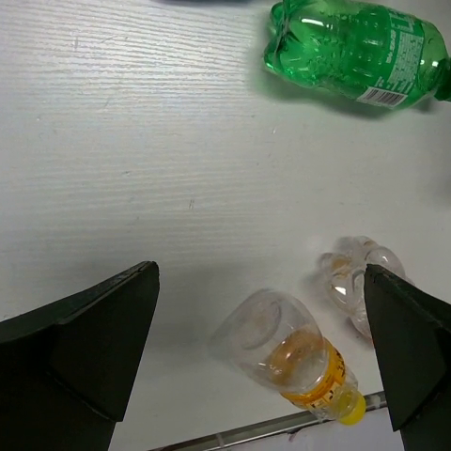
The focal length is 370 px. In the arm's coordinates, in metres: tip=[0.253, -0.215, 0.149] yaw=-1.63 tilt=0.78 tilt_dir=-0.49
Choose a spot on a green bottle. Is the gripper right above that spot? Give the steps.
Green bottle: pixel (366, 52)
Going straight down, the gripper lands at: (197, 220)
Offset right in the picture ≈ 0.098 m
Offset up in the picture ≈ 0.110 m
Picture right, in the arm's axes = (cos(yaw), sin(yaw)) = (cos(-1.63), sin(-1.63)) = (-0.059, -0.998)
Picture up, in the arm's axes = (-sin(yaw), cos(yaw)) = (0.998, -0.059)
Move = offset right * picture right + offset up * picture up = 0.098 * (-0.059, -0.998) + 0.110 * (0.998, -0.059) = (0.104, -0.104) m
Goal = tip + move = (0.253, -0.215) + (0.104, -0.104) = (0.357, -0.319) m
Distance to move = sqrt(0.104^2 + (-0.104)^2) = 0.147 m
Lined up (within 0.02 m)? 0.147 >= 0.02, so no
